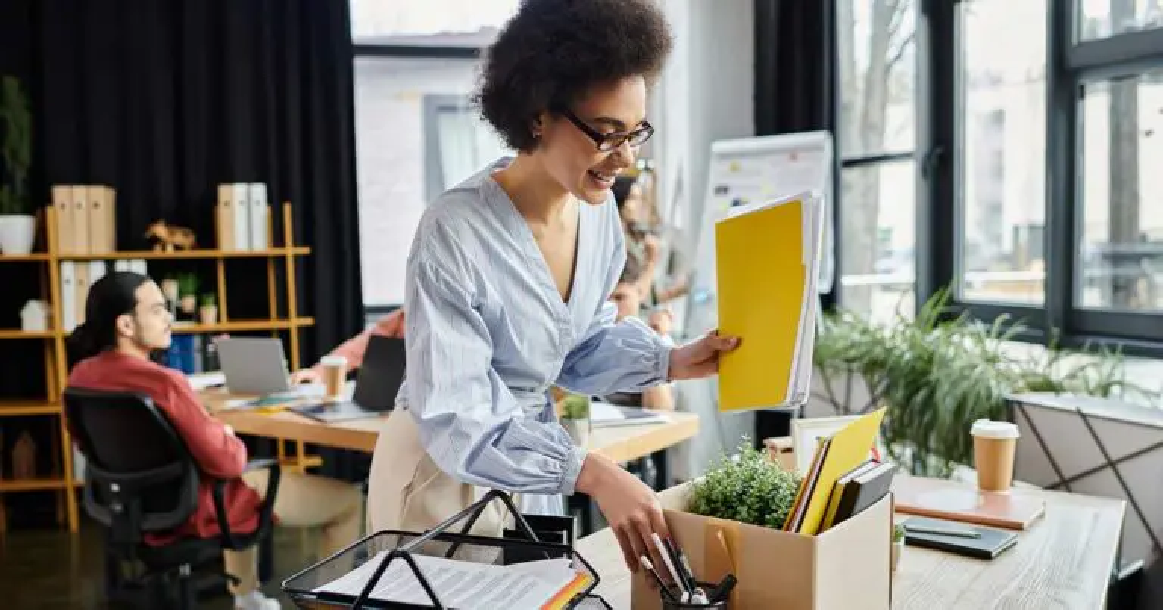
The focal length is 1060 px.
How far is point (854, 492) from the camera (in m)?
1.15
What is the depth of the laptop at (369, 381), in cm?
323.8
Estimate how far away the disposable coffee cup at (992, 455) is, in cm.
191.5
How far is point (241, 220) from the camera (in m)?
5.51
